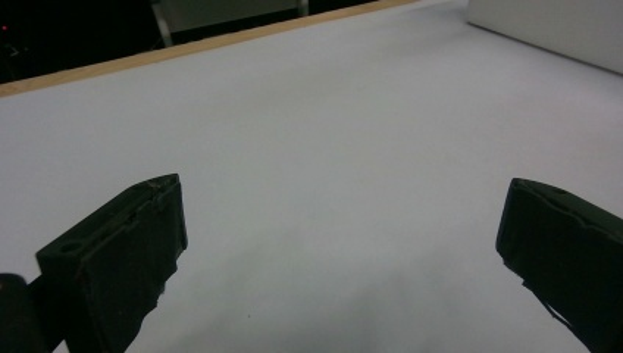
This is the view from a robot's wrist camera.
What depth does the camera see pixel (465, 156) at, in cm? Around 23.0 cm
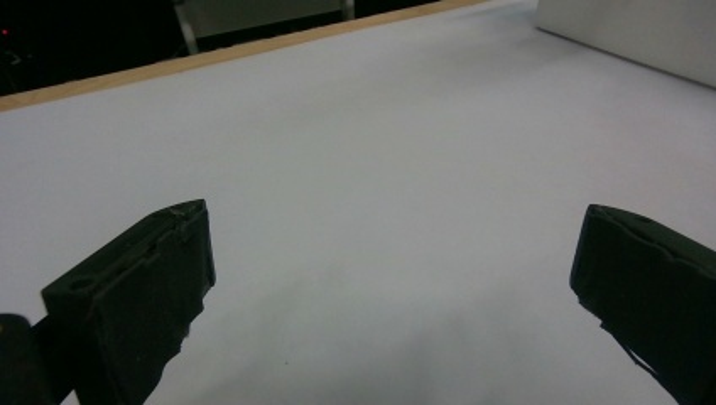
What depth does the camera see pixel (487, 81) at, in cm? Around 33.3 cm
